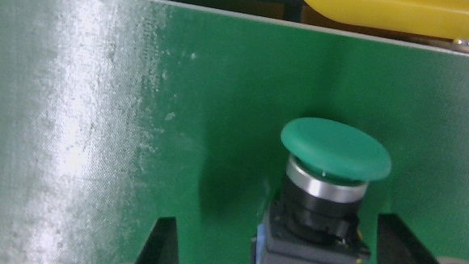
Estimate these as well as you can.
Query: Need the green-capped button's length.
(A) 2.2 inches
(B) 1.5 inches
Result: B
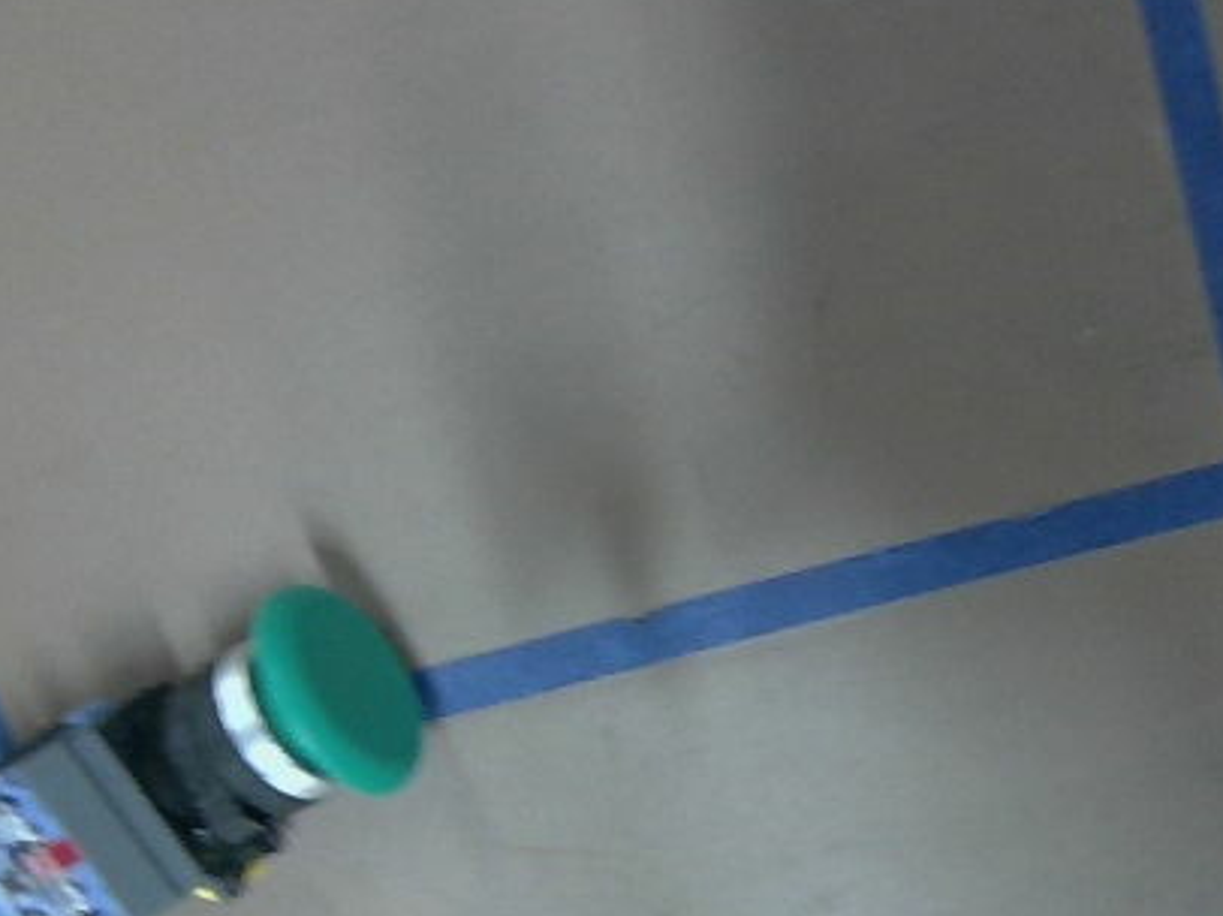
Query: Need the green button's length.
(A) 2.7 inches
(B) 1.6 inches
(C) 4.5 inches
(D) 0.9 inches
Result: B
